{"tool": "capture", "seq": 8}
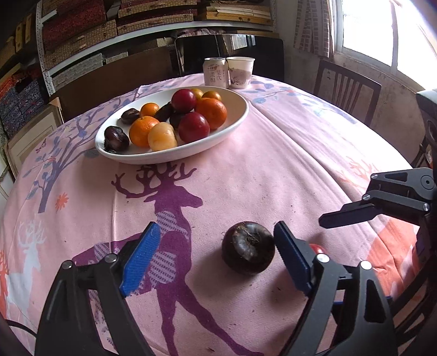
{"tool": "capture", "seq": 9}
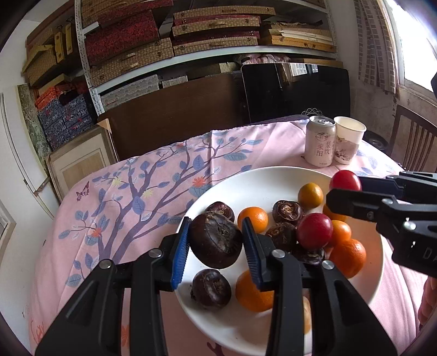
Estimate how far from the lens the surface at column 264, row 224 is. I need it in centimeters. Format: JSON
{"result_cm": 18.6}

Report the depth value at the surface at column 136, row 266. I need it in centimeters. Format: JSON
{"result_cm": 6.5}

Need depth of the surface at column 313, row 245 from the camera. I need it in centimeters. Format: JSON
{"result_cm": 13.5}

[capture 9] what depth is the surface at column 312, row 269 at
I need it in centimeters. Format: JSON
{"result_cm": 6.7}

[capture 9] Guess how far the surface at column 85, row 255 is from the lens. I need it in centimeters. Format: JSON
{"result_cm": 20.4}

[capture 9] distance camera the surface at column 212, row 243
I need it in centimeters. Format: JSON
{"result_cm": 9.7}

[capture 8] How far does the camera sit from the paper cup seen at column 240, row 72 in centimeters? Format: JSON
{"result_cm": 36.5}

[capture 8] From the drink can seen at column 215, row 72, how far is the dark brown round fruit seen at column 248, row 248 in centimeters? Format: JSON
{"result_cm": 39.9}

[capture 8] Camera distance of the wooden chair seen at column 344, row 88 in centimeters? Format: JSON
{"result_cm": 57.2}

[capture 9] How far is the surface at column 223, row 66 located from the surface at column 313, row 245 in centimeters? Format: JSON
{"result_cm": 111.0}

